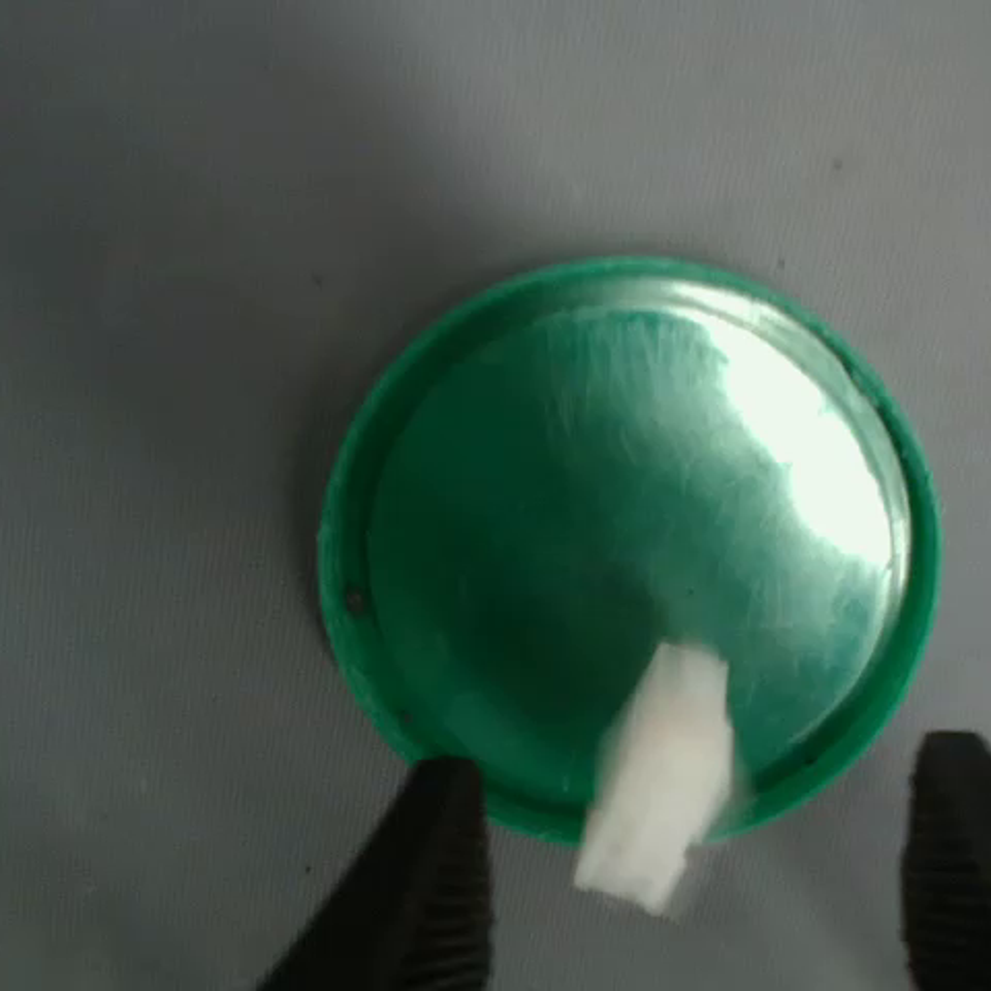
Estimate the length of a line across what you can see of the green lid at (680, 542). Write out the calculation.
Actual size ≈ 8.7 cm
Edge pixels: (321, 568), (937, 525)
Apparent size = √((937 - 321)² + (568 - 525)²) = 617 px
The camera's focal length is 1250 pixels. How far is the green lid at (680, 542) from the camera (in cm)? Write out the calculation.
Distance from the camera = focal length × actual size / apparent size = 1250 × 8.7 / 617 = 17.6 cm
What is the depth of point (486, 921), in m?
0.11
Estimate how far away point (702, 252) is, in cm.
17.1
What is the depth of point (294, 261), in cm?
16.7
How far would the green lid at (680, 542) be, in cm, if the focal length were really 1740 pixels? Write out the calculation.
Distance from the camera = focal length × actual size / apparent size = 1740 × 8.7 / 617 = 24.5 cm
